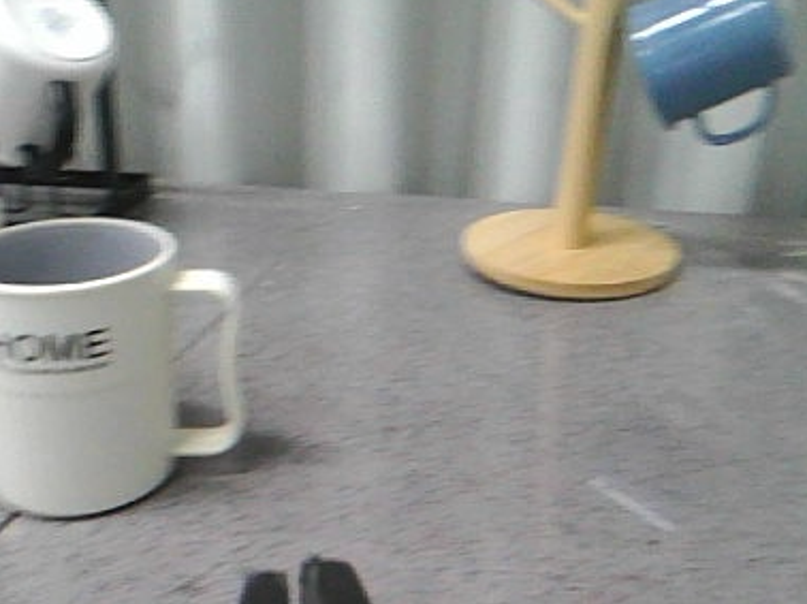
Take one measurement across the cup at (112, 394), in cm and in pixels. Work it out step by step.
Physical size ≈ 11.6 cm
Edges: (79, 218), (132, 501)
Size in pixels = √((132 - 79)² + (501 - 218)²) = 288 px
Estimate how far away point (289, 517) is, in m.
0.40
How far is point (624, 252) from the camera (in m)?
0.62
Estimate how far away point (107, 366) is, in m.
0.38
